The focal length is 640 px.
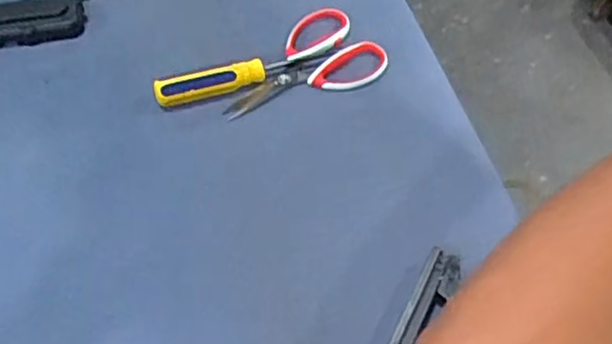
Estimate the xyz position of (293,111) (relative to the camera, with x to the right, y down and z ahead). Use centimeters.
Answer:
(-1.3, -6.4, 67.1)

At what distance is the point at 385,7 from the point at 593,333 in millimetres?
558

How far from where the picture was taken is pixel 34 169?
0.608m

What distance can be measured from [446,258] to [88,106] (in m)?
0.380

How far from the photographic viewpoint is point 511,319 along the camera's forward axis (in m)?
0.263

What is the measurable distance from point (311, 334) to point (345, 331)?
2.9 centimetres

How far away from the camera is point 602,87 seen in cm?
162.4

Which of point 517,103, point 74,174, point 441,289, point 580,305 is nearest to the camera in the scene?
point 580,305

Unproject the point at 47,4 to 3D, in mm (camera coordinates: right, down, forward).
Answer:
(-276, -179, 690)

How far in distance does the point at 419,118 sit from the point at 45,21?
0.414 m

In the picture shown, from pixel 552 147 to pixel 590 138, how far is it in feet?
0.361

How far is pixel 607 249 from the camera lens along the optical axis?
268 millimetres

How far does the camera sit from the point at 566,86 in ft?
5.307

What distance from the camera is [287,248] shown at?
603 millimetres

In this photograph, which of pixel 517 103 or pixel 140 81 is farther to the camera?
pixel 517 103

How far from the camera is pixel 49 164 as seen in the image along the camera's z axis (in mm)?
614

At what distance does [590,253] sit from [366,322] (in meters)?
0.311

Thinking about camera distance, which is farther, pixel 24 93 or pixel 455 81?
pixel 455 81

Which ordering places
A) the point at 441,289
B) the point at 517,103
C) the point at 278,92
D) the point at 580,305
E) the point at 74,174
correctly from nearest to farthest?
the point at 580,305 < the point at 441,289 < the point at 74,174 < the point at 278,92 < the point at 517,103

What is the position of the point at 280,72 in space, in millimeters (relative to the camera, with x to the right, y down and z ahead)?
(-27, -107, 688)

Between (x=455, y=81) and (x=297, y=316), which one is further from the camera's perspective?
(x=455, y=81)

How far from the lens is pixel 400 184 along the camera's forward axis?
0.648 m

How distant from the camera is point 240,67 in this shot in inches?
26.19
